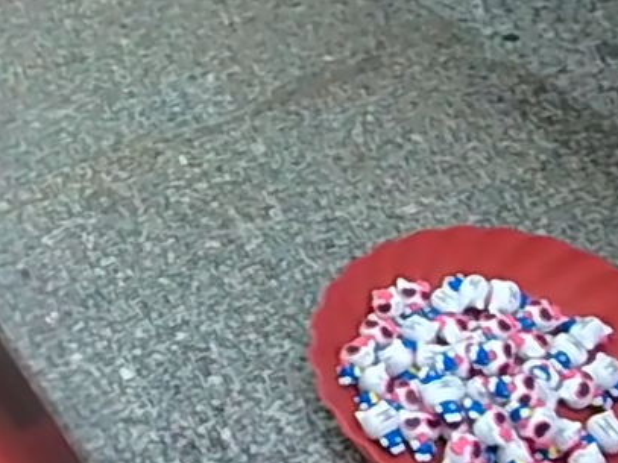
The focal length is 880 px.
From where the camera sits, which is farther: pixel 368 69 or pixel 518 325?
pixel 368 69

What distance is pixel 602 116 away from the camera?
89.6cm

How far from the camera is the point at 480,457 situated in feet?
1.78

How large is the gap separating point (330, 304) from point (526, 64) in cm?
45.0

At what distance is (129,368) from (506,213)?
1.153ft

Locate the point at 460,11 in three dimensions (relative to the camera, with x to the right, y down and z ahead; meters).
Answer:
(0.170, -0.249, 1.037)

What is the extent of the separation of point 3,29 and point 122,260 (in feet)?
1.28

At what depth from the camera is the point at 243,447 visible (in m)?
0.58

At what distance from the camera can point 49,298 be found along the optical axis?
670mm

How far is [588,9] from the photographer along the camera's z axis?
41.29 inches

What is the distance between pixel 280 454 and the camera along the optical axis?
1.898 ft

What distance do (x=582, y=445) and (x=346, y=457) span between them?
0.480ft

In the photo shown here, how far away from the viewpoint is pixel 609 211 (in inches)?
30.94

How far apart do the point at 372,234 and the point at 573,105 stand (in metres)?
0.28

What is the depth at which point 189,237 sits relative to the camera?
734mm

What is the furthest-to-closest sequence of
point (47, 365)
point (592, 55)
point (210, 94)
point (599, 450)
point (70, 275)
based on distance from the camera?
point (592, 55) > point (210, 94) > point (70, 275) > point (47, 365) > point (599, 450)

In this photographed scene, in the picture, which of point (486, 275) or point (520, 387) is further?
point (486, 275)

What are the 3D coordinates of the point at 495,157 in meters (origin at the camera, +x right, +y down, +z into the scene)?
(0.171, -0.068, 0.837)

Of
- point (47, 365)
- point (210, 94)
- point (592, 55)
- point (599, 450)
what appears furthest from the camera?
point (592, 55)

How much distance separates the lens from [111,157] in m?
0.81

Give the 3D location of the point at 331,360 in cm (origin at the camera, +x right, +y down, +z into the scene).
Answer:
(1.6, 9.0, 61.2)

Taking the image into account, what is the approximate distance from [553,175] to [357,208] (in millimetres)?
185

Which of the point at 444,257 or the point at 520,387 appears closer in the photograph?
the point at 520,387
